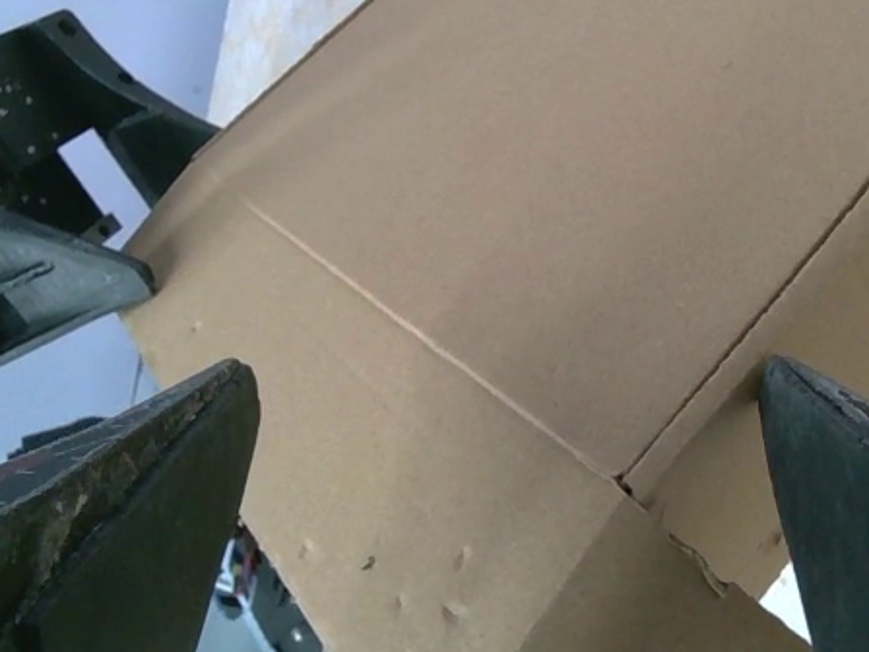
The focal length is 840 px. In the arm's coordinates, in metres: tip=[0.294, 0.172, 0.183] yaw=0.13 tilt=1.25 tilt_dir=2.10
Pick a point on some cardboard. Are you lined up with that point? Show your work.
Cardboard: at (681, 140)
Where the gripper would land if lowered straight down: (561, 376)
Error right in the image ≈ 0.004 m
Error up in the image ≈ 0.053 m
Image right, in the arm's axes = (cos(yaw), sin(yaw)) = (cos(0.13), sin(0.13)) = (0.992, 0.130)
Image up, in the arm's axes = (-sin(yaw), cos(yaw)) = (-0.130, 0.992)
Move = error right × image right + error up × image up = 0.004 × (0.992, 0.130) + 0.053 × (-0.130, 0.992) = (-0.003, 0.053) m
New position = tip + move = (0.294, 0.172) + (-0.003, 0.053) = (0.291, 0.225) m
Length of the move = √((-0.003)² + 0.053²) = 0.053 m
Lined up (within 0.02 m)? 0.053 ≥ 0.02, so no
